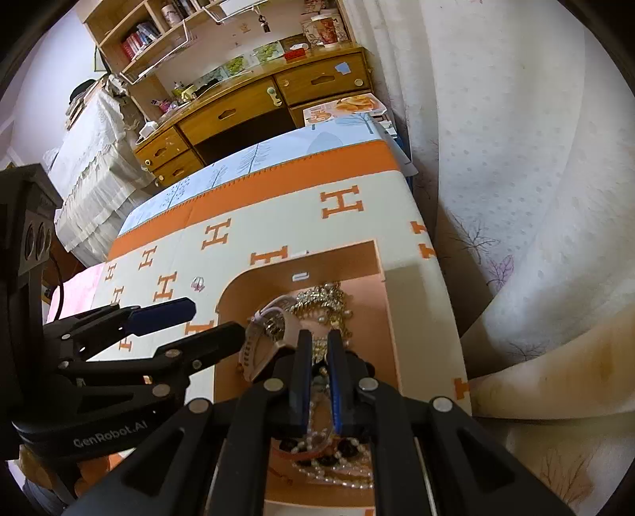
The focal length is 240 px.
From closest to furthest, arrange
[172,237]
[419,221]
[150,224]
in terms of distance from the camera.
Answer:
[419,221] → [172,237] → [150,224]

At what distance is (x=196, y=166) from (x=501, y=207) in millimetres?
1241

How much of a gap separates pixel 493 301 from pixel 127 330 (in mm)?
327

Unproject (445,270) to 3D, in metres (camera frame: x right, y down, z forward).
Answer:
(0.246, -0.006, 0.425)

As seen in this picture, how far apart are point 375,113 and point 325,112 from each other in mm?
159

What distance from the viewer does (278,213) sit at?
290 millimetres

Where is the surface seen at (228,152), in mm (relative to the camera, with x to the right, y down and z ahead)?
(-450, -600, 1040)

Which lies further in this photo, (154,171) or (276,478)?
(154,171)

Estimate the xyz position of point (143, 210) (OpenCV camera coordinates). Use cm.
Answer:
(-45.0, -16.1, 48.9)

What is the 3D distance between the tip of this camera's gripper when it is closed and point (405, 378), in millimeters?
80

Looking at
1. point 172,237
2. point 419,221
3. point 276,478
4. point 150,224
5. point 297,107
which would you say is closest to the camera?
point 276,478

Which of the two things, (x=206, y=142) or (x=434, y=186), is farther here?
(x=206, y=142)

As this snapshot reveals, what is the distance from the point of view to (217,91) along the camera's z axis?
2.591 ft

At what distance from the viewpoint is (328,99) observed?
29.75 inches

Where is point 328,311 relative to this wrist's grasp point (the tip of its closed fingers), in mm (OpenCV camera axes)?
(7, -5, 67)

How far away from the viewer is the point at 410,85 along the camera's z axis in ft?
1.084

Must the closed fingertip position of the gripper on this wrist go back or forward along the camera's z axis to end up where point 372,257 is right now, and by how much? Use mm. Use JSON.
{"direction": "forward", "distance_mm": 57}

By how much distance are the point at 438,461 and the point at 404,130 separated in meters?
0.837

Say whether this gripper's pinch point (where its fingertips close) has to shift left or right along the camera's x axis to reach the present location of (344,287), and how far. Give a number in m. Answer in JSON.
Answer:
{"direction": "right", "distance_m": 0.021}

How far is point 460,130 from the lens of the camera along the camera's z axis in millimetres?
204

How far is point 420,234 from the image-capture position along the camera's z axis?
21.4 centimetres

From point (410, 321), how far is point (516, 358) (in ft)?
0.491

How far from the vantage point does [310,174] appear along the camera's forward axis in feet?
1.019

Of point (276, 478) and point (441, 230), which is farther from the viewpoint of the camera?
point (441, 230)

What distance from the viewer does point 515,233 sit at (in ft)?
0.764

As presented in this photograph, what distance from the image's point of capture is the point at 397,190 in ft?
0.820

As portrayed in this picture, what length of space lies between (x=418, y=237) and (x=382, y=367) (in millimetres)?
122
